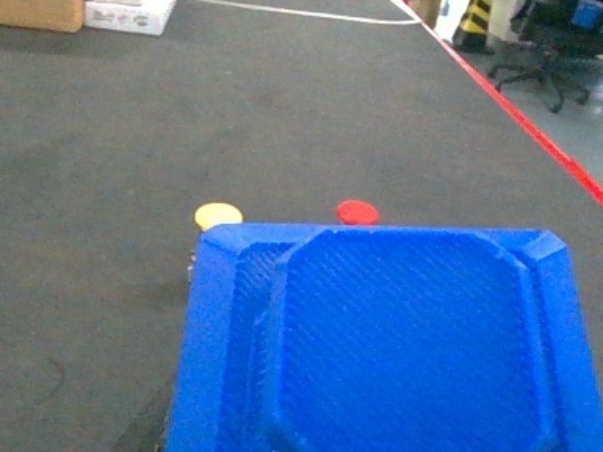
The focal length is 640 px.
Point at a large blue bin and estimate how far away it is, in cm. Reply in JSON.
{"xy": [387, 424], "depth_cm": 6.3}
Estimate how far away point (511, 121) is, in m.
1.090
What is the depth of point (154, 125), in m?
0.866
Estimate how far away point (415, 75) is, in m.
1.222
